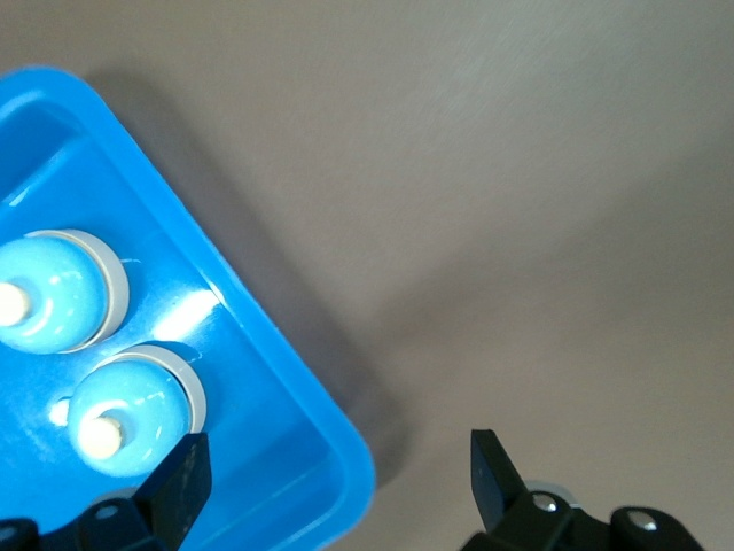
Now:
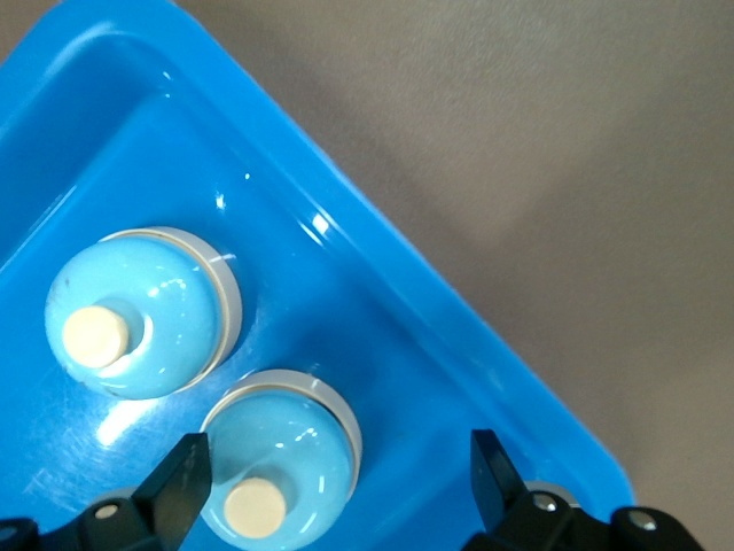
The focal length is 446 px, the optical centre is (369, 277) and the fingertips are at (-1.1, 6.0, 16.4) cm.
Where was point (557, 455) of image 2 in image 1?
[335, 447]
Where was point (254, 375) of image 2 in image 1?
[133, 347]
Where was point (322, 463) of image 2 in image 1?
[162, 417]
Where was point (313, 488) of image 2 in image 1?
[152, 433]
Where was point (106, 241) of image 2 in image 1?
[30, 237]
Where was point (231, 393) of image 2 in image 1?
[111, 358]
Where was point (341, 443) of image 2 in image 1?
[183, 406]
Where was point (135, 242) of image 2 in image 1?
[51, 242]
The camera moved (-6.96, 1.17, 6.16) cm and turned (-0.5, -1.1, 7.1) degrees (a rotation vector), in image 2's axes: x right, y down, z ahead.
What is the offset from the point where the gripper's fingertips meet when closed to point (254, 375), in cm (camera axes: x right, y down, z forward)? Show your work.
Match in image 1: (133, 347)
Lens distortion: small
Corrected for the turn = (133, 347) rotated by (0.5, 1.1, -7.1) degrees = (154, 370)
Shift in x = 154 - 254 = -100 px
Pixels from centre = 154 - 369 = -215 px
Depth = (focal length * move right - pixels from centre * move ahead) / shift = (446 * (-6.96) - (-215) * 6.16) / (-100) = (-3104.16 - (-1324.4)) / (-100) = -1779.76 / (-100) = 17.8 cm
Right of the camera = (x - centre x) * depth / focal length = (254 - 369) * 17.8 / 446 = -4.6 cm
Down from the camera = (y - centre y) * depth / focal length = (375 - 277) * 17.8 / 446 = 3.9 cm
Offset = (right, down, depth) - fingertips = (-4.6, 3.9, 17.8) - (-1.1, 6.0, 16.4) = (-3.5, -2.1, 1.4) cm
Between the fingers? no
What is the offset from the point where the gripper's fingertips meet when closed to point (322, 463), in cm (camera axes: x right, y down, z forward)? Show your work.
Match in image 1: (162, 417)
Lens distortion: small
Corrected for the turn = (162, 417) rotated by (0.5, 1.1, -7.1) degrees = (191, 435)
Shift in x = 191 - 322 = -131 px
Pixels from centre = 191 - 369 = -178 px
Depth = (focal length * move right - pixels from centre * move ahead) / shift = (446 * (-6.96) - (-178) * 6.16) / (-131) = (-3104.16 - (-1096.48)) / (-131) = -2007.68 / (-131) = 15.3 cm
Right of the camera = (x - centre x) * depth / focal length = (322 - 369) * 15.3 / 446 = -1.6 cm
Down from the camera = (y - centre y) * depth / focal length = (463 - 277) * 15.3 / 446 = 6.4 cm
Offset = (right, down, depth) - fingertips = (-1.6, 6.4, 15.3) - (-1.1, 6.0, 16.4) = (-0.5, 0.4, -1.1) cm
Between the fingers? yes
